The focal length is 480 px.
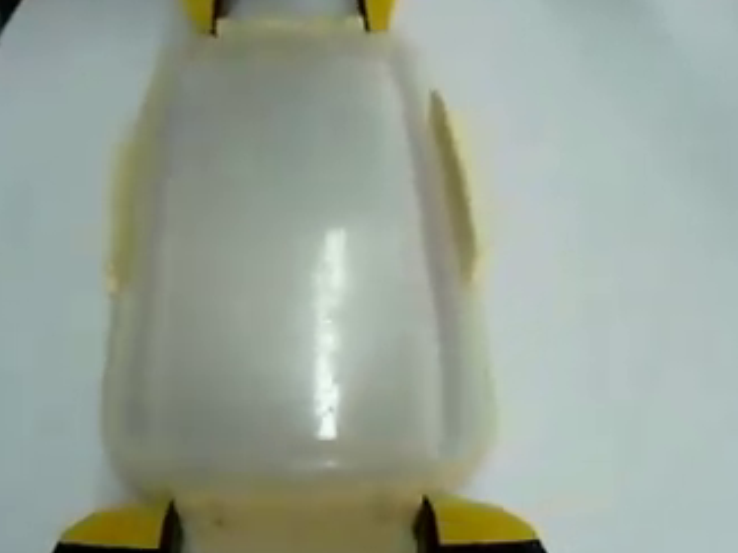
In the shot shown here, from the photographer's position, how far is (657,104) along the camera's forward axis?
0.22 meters

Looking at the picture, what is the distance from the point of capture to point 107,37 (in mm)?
186

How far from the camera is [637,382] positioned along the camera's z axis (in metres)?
0.15

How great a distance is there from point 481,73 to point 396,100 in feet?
0.16

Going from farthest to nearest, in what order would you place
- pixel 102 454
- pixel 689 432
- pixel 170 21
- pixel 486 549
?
pixel 170 21 > pixel 689 432 > pixel 102 454 > pixel 486 549

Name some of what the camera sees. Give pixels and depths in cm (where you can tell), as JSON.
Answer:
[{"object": "clear plastic container", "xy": [299, 271]}, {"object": "white table", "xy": [693, 283], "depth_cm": 17.4}]

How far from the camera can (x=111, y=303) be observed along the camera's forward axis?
13.9 cm

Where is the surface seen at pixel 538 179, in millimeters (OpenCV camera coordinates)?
(68, -38, 180)

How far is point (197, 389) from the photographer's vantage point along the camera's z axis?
0.432 ft

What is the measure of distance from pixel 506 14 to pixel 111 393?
0.26 metres

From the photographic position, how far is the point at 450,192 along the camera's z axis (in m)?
0.17

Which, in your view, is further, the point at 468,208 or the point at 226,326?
the point at 468,208

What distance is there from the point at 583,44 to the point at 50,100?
274mm

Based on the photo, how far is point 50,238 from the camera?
0.471 ft

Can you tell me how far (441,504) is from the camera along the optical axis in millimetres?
105

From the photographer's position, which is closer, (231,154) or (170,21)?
(231,154)

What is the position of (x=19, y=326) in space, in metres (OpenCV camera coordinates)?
(-0.118, 0.017, 0.130)

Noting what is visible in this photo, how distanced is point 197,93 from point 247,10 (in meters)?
0.06
